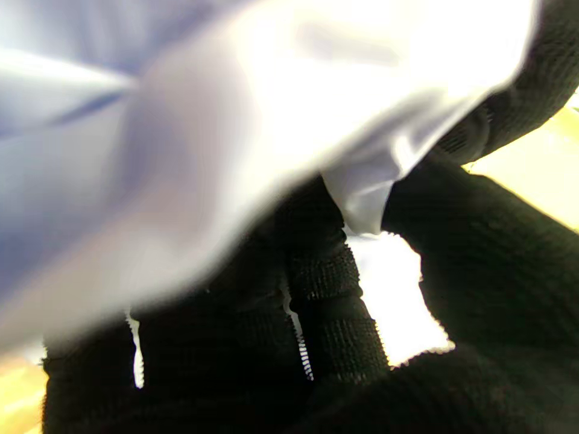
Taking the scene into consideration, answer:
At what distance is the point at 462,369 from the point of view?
0.05 m

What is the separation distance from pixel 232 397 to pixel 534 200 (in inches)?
22.10

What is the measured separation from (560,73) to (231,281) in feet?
0.37

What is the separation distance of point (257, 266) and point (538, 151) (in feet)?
1.94

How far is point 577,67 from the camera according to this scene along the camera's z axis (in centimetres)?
10.3

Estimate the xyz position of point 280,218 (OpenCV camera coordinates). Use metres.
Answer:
(-0.003, 0.000, 0.097)

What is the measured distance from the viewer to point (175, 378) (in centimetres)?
7.4

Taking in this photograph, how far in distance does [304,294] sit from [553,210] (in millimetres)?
545

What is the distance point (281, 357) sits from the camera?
8.2 cm

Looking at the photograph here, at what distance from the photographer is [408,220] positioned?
7.8 cm

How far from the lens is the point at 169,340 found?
0.08m

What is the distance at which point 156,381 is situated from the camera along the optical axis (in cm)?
7.3

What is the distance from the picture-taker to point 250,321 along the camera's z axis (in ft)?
0.27

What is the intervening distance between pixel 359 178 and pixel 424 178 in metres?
0.02

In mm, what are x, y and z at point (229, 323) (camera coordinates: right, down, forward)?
(-15, 27, 82)

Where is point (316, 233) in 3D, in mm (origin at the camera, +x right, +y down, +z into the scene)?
(7, 5, 95)

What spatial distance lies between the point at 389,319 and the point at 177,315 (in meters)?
0.37

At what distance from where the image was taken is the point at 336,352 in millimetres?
87

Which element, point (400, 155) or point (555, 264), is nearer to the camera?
point (555, 264)

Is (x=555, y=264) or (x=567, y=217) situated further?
(x=567, y=217)

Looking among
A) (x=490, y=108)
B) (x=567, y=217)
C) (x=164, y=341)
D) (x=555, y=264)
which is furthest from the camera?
(x=567, y=217)

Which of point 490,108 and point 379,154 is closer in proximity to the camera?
point 379,154

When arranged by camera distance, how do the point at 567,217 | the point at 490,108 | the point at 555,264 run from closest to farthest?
the point at 555,264 → the point at 490,108 → the point at 567,217
